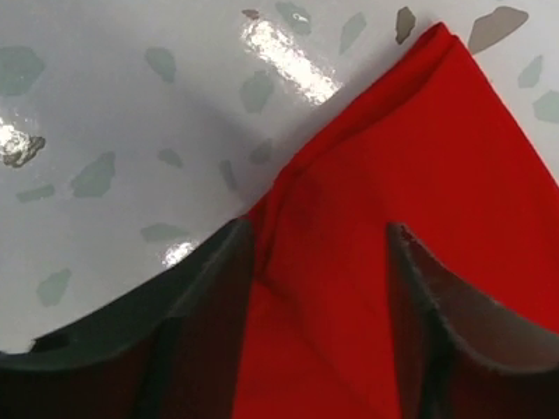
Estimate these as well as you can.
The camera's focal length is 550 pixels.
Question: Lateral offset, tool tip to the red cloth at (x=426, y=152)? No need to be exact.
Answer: Right 4 centimeters.

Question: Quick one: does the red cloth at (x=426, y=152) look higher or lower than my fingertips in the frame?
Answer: Higher.

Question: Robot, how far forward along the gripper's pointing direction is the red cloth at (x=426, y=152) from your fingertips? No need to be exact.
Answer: 5 centimeters.

